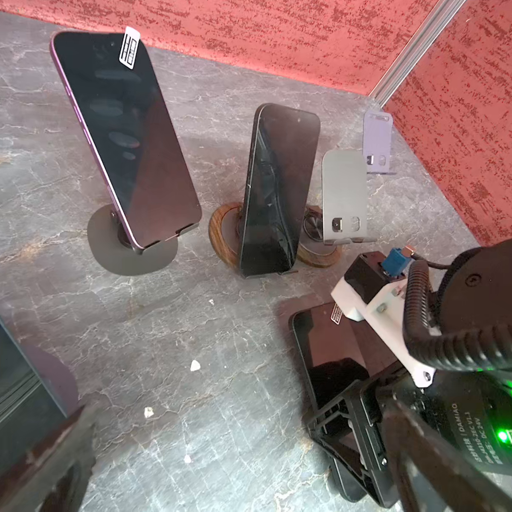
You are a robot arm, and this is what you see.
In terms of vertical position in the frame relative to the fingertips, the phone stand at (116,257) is further up.
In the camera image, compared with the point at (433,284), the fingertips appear lower.
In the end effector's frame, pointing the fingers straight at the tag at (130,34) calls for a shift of 0.080 meters to the left and 0.129 meters up.
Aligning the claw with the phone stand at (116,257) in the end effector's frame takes 0.113 meters to the left and 0.036 meters down.
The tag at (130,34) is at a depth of 0.220 meters.
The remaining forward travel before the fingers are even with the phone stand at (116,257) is 0.181 meters.
